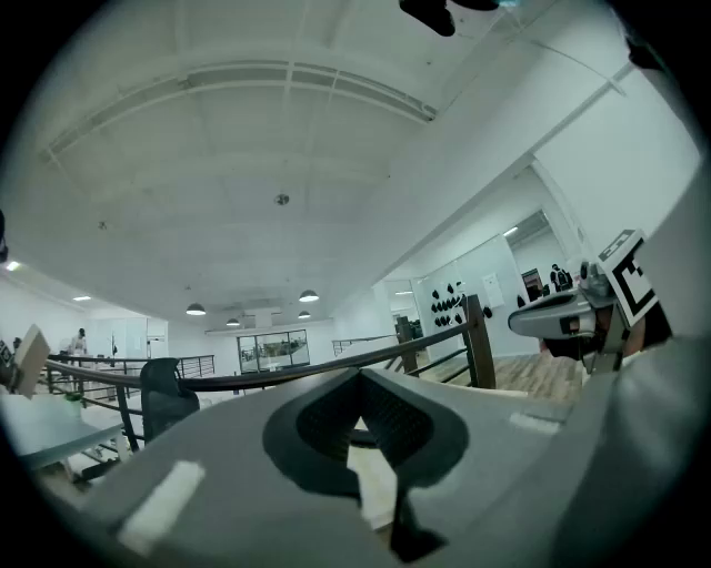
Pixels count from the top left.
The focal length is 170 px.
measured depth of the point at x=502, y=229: 254.0 centimeters.
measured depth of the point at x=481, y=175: 128.0 centimeters.
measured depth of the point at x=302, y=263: 440.4 centimeters.
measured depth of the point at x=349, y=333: 554.1 centimeters.
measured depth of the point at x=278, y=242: 349.4 centimeters.
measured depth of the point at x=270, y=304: 570.5 centimeters.
